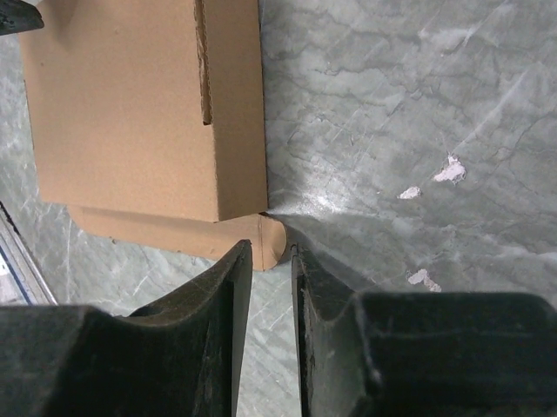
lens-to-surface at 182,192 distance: 0.153 m.
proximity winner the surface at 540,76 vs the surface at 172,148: The surface at 540,76.
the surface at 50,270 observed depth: 0.364 m.
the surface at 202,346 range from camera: 0.072 m.
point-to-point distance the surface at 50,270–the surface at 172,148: 0.308 m.
